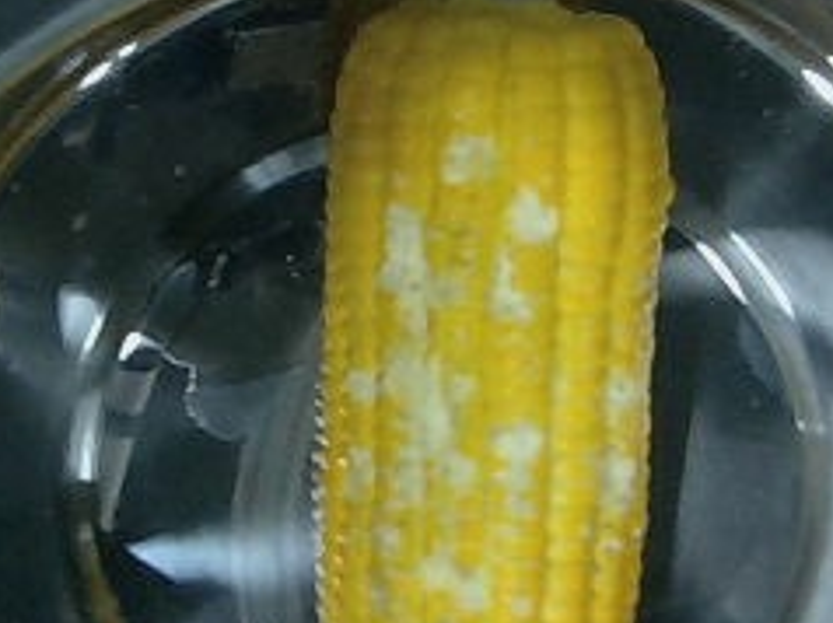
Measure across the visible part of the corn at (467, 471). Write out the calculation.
Actual size: about 4.8 cm
Edge pixels: (321, 462), (646, 482)
Size in pixels = sqrt((646 - 321)^2 + (482 - 462)^2) = 326 px
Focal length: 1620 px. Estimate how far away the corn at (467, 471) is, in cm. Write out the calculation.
Depth = focal length * actual size / size in pixels = 1620 * 4.8 / 326 = 23.9 cm
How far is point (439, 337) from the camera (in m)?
0.228
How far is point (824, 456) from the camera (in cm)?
28.1
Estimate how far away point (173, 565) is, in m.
0.288
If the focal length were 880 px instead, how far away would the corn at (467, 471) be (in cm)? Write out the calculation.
Depth = focal length * actual size / size in pixels = 880 * 4.8 / 326 = 13.0 cm
